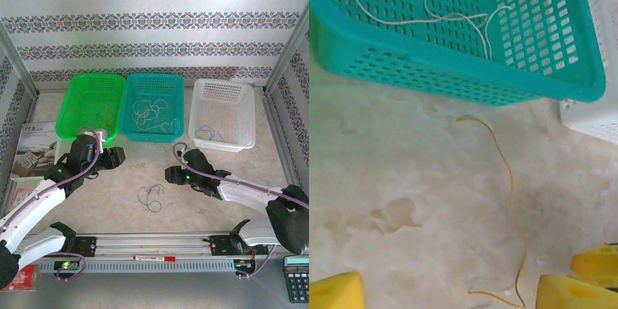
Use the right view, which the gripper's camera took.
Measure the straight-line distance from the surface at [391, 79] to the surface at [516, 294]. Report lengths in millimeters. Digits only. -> 222
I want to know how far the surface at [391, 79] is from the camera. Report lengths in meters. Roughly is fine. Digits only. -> 0.29
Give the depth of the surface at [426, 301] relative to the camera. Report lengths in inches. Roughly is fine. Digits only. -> 11
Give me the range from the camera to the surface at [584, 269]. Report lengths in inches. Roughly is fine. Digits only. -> 12
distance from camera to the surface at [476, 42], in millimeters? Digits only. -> 398
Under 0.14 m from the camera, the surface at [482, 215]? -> No
